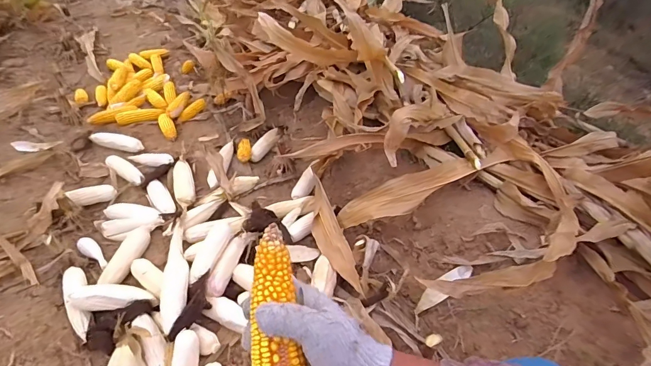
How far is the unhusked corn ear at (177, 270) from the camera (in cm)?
98.2
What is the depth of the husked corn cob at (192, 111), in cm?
157.3
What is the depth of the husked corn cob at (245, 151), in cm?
137.3
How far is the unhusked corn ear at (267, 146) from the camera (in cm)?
145.8
